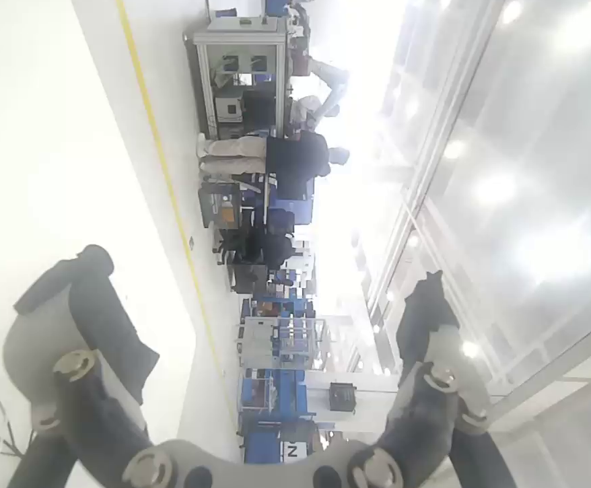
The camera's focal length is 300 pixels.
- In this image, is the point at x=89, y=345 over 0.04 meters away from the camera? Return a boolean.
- True
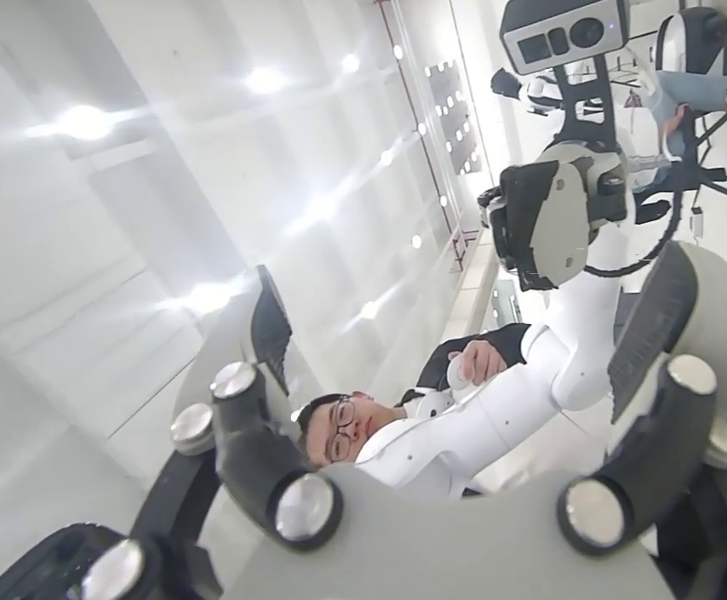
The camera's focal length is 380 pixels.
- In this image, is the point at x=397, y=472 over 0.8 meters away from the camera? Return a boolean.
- False
